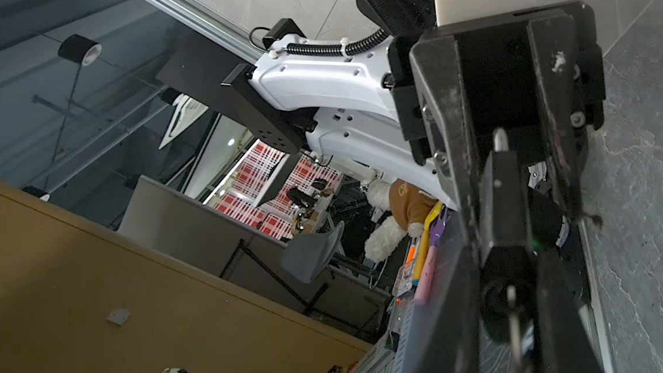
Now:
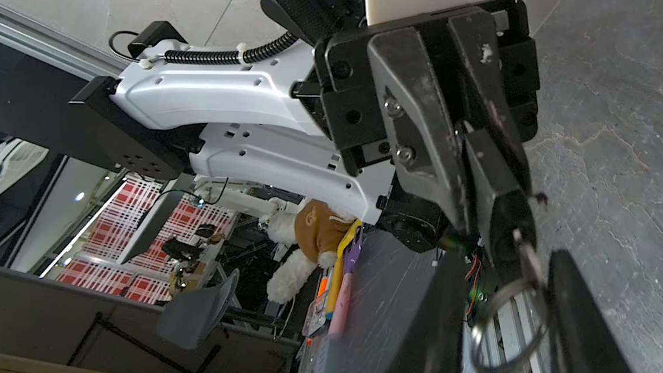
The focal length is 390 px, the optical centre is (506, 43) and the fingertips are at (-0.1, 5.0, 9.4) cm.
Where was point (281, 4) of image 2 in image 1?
[370, 3]
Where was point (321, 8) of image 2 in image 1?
[404, 6]
